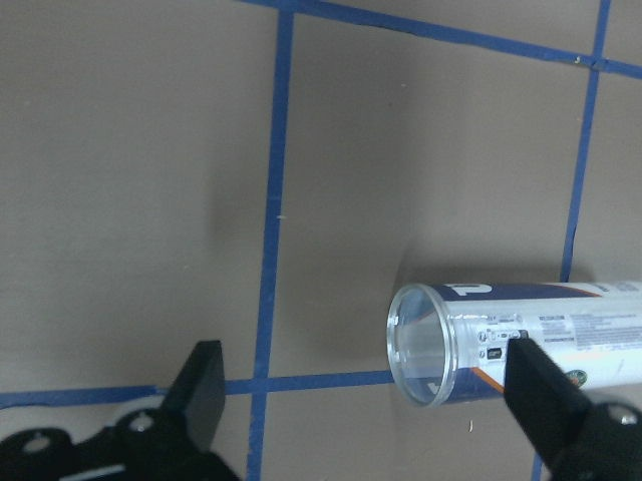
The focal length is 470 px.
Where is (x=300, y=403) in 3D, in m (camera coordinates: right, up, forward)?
(-0.020, -0.112, 0.318)

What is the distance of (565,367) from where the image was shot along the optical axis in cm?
29.0

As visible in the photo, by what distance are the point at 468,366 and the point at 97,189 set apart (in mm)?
232

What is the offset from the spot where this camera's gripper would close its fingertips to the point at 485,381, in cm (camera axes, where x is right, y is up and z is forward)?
(7.9, -4.4, 11.3)

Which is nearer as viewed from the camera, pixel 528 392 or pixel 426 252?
pixel 528 392

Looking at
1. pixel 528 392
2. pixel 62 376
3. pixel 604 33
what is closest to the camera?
pixel 528 392

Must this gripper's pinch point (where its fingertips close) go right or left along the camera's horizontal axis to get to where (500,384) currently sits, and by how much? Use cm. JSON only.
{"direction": "right", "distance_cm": 9.0}

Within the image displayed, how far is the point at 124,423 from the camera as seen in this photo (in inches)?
3.85

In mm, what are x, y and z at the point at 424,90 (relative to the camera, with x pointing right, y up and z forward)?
(65, 100, 317)

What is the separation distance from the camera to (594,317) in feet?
0.992

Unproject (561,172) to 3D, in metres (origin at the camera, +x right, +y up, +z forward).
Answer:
(0.179, 0.051, 0.361)

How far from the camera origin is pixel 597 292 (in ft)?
1.060

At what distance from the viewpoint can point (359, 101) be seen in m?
0.304

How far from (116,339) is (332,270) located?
0.453ft

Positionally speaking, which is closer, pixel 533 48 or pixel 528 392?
pixel 528 392

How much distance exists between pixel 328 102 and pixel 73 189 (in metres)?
0.158

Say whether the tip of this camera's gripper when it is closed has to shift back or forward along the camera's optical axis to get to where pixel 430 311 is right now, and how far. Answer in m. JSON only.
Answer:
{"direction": "forward", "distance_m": 0.138}

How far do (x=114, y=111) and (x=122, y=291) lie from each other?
0.103 meters

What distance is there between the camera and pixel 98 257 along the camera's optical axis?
10.57 inches

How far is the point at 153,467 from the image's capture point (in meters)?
0.084

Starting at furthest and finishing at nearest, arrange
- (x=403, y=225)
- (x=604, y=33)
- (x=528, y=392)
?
(x=604, y=33) > (x=403, y=225) > (x=528, y=392)

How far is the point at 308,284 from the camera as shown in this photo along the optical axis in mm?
309

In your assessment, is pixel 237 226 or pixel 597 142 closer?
pixel 237 226

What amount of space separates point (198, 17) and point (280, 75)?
0.183 ft

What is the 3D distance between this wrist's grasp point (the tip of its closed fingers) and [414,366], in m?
0.163

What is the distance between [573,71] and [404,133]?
0.148 meters

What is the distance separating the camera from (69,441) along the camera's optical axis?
103 millimetres
